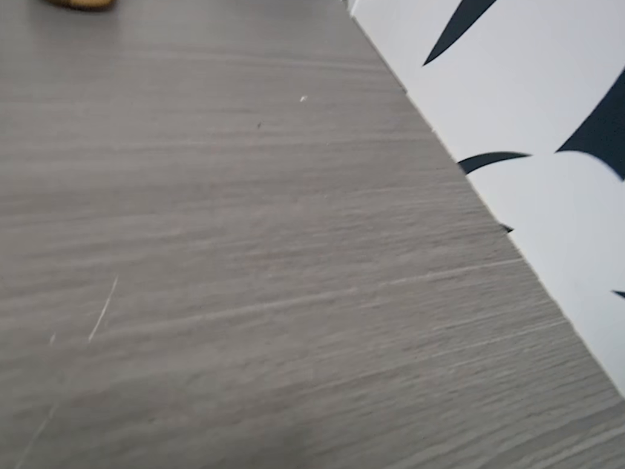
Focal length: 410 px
- distance from camera to the point at (449, 99): 0.40 m.
- camera depth of the point at (477, 245): 0.27 m.
- distant one of the point at (471, 259), the point at (503, 215): The point at (503, 215).
- closer one (the point at (170, 436), the point at (248, 275)): The point at (170, 436).
- depth reading for the point at (401, 42): 0.44 m.
